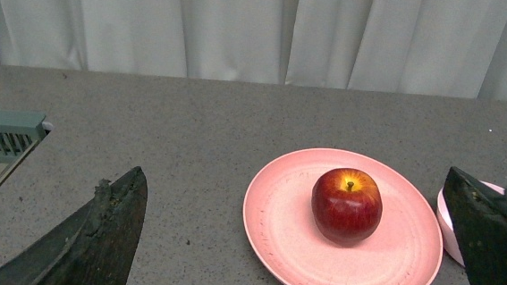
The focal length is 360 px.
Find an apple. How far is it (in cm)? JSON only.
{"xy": [345, 205], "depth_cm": 36.9}
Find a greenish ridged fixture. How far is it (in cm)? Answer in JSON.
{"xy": [5, 135], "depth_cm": 58.1}
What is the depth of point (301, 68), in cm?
70.3
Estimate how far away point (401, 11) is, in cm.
61.9
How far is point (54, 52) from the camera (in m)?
0.716
